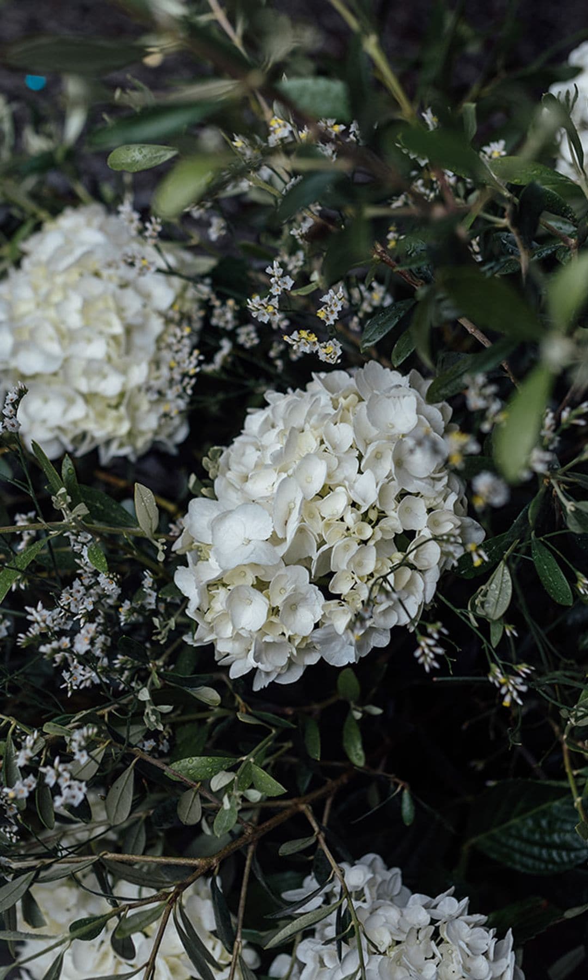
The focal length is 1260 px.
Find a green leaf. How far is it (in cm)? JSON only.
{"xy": [151, 124], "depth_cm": 47.9}
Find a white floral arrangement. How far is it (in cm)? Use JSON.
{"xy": [324, 524], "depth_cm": 63.5}
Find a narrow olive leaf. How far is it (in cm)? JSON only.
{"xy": [521, 423], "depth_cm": 46.2}
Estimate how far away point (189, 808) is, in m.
0.66
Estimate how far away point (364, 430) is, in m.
0.65
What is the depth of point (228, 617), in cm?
64.9
